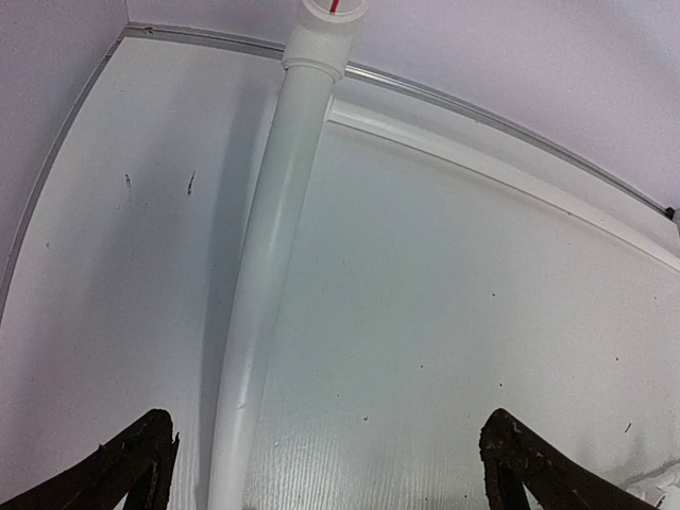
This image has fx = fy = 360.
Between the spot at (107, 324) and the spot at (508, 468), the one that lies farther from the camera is the spot at (107, 324).
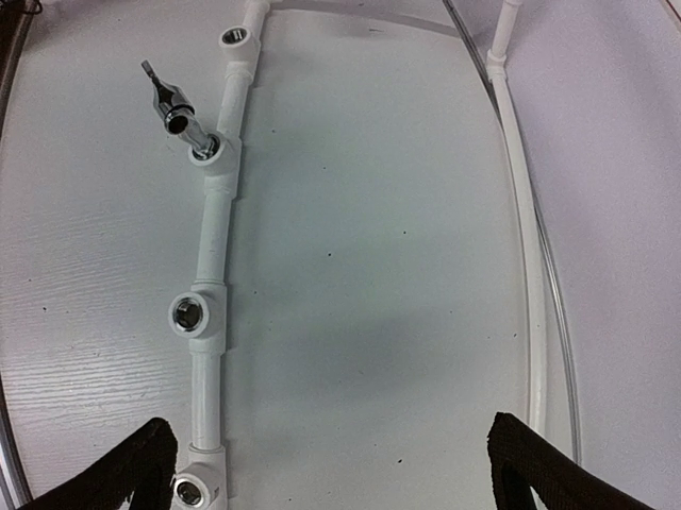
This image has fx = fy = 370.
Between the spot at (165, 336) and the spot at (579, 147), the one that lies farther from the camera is the spot at (579, 147).
